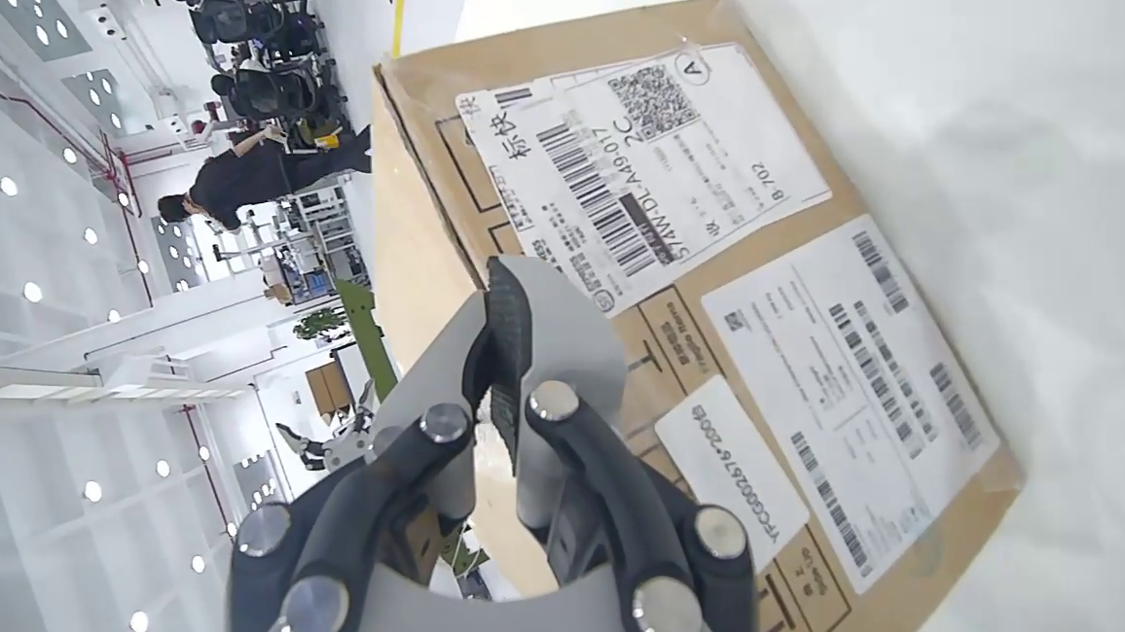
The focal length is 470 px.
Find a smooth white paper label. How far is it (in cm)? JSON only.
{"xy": [861, 391], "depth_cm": 15.0}
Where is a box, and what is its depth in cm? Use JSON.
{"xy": [775, 312], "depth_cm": 15.0}
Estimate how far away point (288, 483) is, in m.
6.27
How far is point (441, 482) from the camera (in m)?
0.08
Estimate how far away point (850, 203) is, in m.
0.17
